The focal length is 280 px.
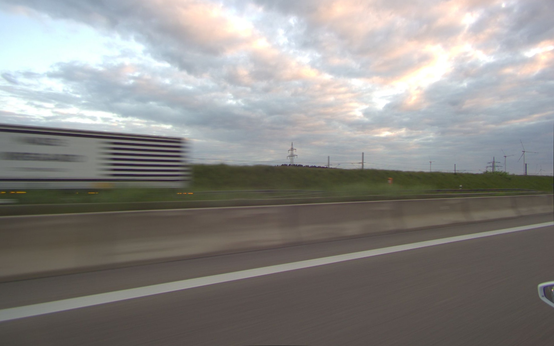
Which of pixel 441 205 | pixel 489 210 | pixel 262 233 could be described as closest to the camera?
pixel 262 233

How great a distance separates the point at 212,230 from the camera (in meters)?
5.32

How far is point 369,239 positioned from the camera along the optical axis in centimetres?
675

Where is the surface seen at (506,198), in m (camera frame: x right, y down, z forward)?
(8.98, 0.90, 11.20)

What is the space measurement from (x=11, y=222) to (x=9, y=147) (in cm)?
1264

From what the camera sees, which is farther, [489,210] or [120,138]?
[120,138]

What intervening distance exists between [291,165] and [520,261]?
31321mm

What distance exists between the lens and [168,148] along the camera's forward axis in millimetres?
16359

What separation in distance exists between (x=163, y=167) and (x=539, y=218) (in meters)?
17.5

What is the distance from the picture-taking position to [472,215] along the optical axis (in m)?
9.69

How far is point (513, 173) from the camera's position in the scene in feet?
244

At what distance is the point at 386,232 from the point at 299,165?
29420 millimetres

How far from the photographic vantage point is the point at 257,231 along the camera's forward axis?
5747mm

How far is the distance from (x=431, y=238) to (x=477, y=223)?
3756 millimetres

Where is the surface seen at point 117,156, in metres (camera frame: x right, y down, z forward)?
(-8.57, -0.97, 15.05)

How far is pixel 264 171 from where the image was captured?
32.9 m

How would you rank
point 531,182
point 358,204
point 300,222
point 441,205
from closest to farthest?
point 300,222 → point 358,204 → point 441,205 → point 531,182

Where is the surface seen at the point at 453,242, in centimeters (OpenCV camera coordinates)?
(405, 151, 659)

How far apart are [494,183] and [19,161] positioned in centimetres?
6986

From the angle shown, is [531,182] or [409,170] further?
[531,182]

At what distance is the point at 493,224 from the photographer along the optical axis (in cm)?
939

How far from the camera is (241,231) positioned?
5586mm

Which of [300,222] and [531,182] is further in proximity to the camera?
[531,182]
